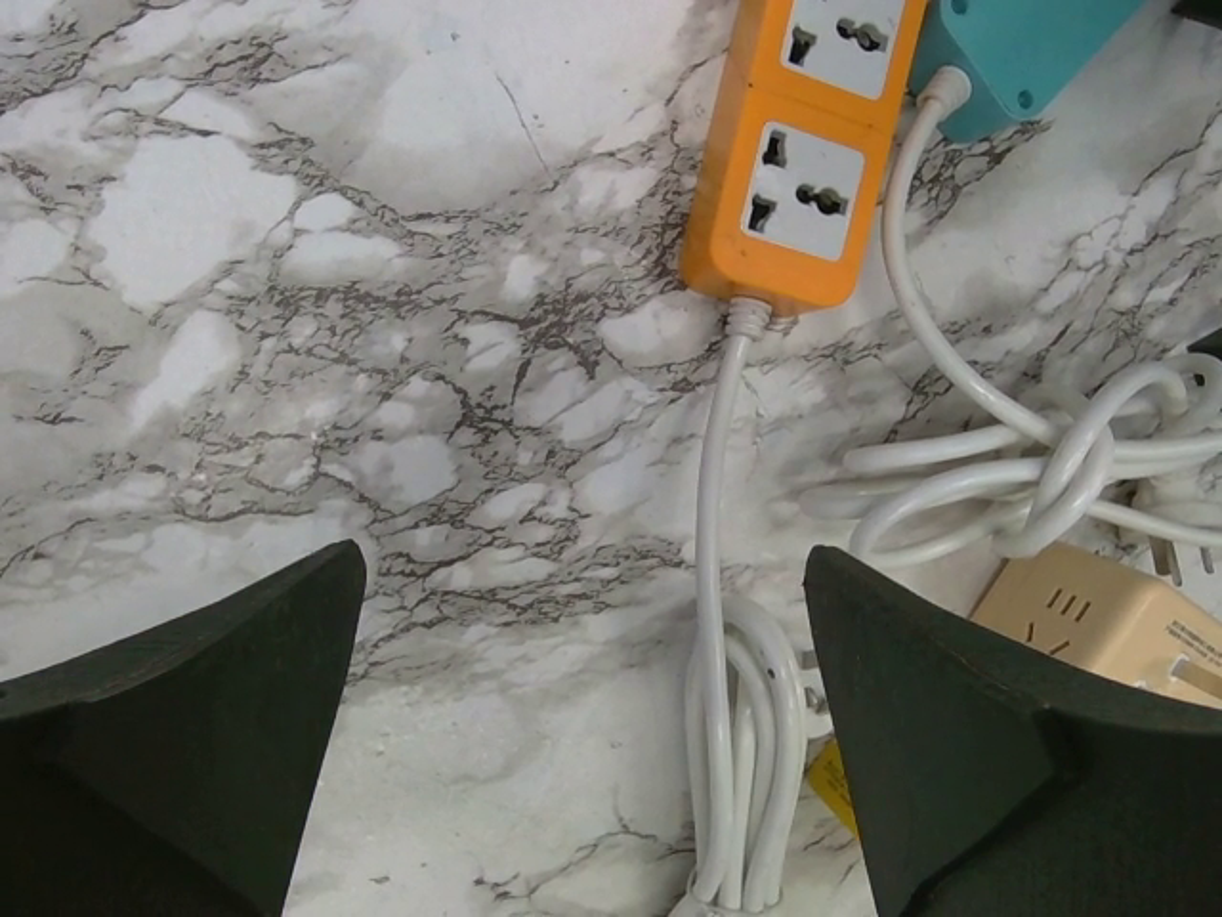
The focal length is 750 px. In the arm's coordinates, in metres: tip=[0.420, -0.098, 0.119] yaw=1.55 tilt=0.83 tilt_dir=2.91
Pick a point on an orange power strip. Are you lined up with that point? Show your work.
Orange power strip: at (816, 67)
Going straight down, the gripper lands at: (528, 505)
Offset right in the image ≈ 0.082 m
Offset up in the image ≈ 0.132 m
Image right, in the arm's axes = (cos(yaw), sin(yaw)) = (cos(1.55), sin(1.55)) = (0.021, 1.000)
Image up, in the arm's axes = (-sin(yaw), cos(yaw)) = (-1.000, 0.021)
Move = offset right * image right + offset up * image up = 0.082 * (0.021, 1.000) + 0.132 * (-1.000, 0.021) = (-0.130, 0.085) m
Goal = tip + move = (0.420, -0.098) + (-0.130, 0.085) = (0.290, -0.013) m
Distance to move = sqrt((-0.130)^2 + 0.085^2) = 0.155 m
Lined up (within 0.02 m)? 0.155 >= 0.02, so no
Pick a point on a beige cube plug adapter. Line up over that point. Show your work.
Beige cube plug adapter: at (1083, 610)
Going straight down, the gripper lands at: (528, 505)
Offset right in the image ≈ 0.188 m
Offset up in the image ≈ -0.038 m
Image right, in the arm's axes = (cos(yaw), sin(yaw)) = (cos(1.55), sin(1.55)) = (0.021, 1.000)
Image up, in the arm's axes = (-sin(yaw), cos(yaw)) = (-1.000, 0.021)
Move = offset right * image right + offset up * image up = 0.188 * (0.021, 1.000) + (-0.038) * (-1.000, 0.021) = (0.042, 0.187) m
Goal = tip + move = (0.420, -0.098) + (0.042, 0.187) = (0.462, 0.089) m
Distance to move = sqrt(0.042^2 + 0.187^2) = 0.192 m
Lined up already (within 0.02 m)? 0.192 >= 0.02, so no
